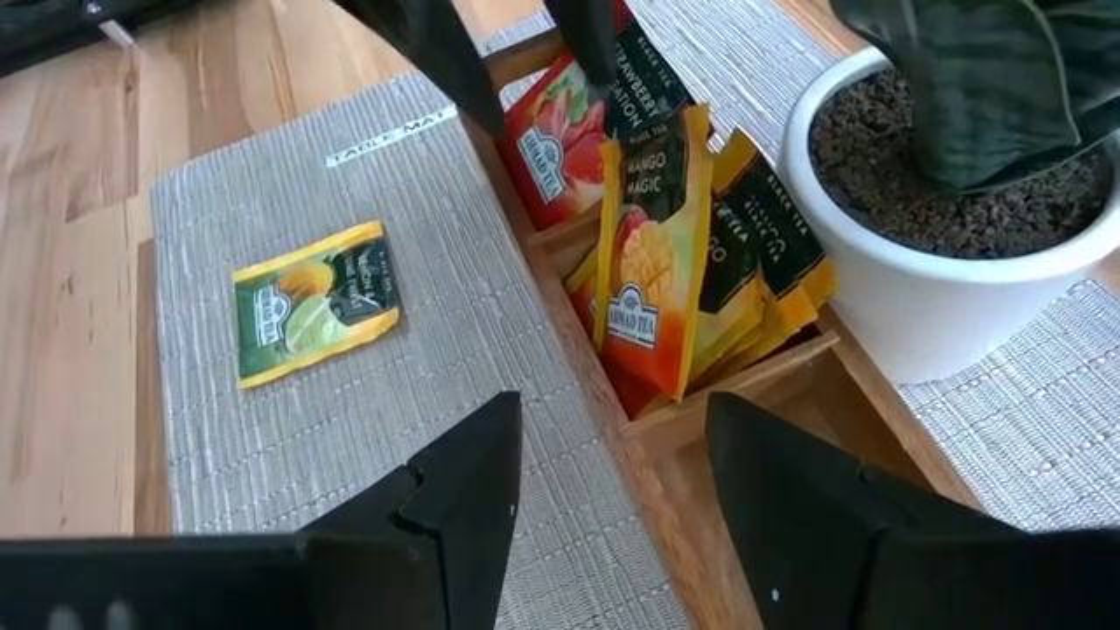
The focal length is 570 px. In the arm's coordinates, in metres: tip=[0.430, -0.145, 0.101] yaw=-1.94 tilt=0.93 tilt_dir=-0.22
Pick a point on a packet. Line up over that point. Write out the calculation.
Packet: at (317, 296)
Spot straight below the gripper: (649, 487)
Error right in the picture ≈ -0.148 m
Error up in the picture ≈ 0.103 m
Picture right, in the arm's axes = (cos(yaw), sin(yaw)) = (cos(-1.94), sin(-1.94)) = (-0.361, -0.933)
Picture up, in the arm's axes = (-sin(yaw), cos(yaw)) = (0.933, -0.361)
Move = error right × picture right + error up × picture up = -0.148 × (-0.361, -0.933) + 0.103 × (0.933, -0.361) = (0.150, 0.101) m
Goal = tip + move = (0.430, -0.145) + (0.150, 0.101) = (0.580, -0.044) m
Distance to move = √(0.150² + 0.101²) = 0.181 m
Lined up before the move (within 0.02 m)? 0.181 ≥ 0.02, so no
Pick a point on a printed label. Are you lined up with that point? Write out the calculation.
Printed label: at (632, 317)
Spot straight below the gripper: (649, 487)
Error right in the picture ≈ -0.002 m
Error up in the picture ≈ 0.049 m
Picture right, in the arm's axes = (cos(yaw), sin(yaw)) = (cos(-1.94), sin(-1.94)) = (-0.361, -0.933)
Picture up, in the arm's axes = (-sin(yaw), cos(yaw)) = (0.933, -0.361)
Move = error right × picture right + error up × picture up = -0.002 × (-0.361, -0.933) + 0.049 × (0.933, -0.361) = (0.046, -0.016) m
Goal = tip + move = (0.430, -0.145) + (0.046, -0.016) = (0.476, -0.161) m
Distance to move = √(0.046² + (-0.016)²) = 0.049 m
Lined up (within 0.02 m)? 0.049 ≥ 0.02, so no
